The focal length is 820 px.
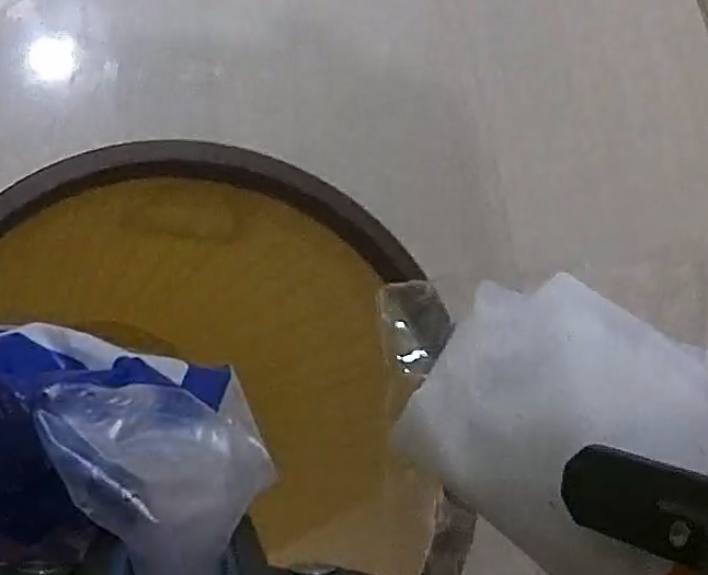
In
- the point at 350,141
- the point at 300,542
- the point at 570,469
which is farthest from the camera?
the point at 350,141

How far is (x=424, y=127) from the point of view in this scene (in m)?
0.714

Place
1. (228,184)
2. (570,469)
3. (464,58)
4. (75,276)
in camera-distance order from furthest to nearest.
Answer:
(464,58)
(75,276)
(228,184)
(570,469)

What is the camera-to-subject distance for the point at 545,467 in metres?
0.222

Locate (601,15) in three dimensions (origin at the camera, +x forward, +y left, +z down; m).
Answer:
(0.866, -0.290, -0.304)

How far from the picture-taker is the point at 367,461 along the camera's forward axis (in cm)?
41.9

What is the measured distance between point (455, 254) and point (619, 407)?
1.593ft

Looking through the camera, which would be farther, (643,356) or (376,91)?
(376,91)

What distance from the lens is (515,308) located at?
0.239 meters

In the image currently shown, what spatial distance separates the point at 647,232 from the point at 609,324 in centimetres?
63.4

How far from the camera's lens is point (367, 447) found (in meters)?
0.419

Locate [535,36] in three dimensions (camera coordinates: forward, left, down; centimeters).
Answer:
(80.7, -19.5, -25.6)

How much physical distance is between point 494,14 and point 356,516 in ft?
1.836

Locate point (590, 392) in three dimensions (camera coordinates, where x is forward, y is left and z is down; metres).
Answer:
(0.220, -0.066, 0.028)

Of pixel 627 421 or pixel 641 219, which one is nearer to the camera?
pixel 627 421

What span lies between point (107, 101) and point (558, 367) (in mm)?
466

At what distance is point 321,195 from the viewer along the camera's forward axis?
1.130 ft

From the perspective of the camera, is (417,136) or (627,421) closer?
(627,421)

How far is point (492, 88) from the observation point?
0.762 meters

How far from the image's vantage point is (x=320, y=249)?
0.372m

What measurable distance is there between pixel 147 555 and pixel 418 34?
679 millimetres

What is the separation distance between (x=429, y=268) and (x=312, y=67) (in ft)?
0.636

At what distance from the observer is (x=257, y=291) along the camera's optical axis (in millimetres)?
429
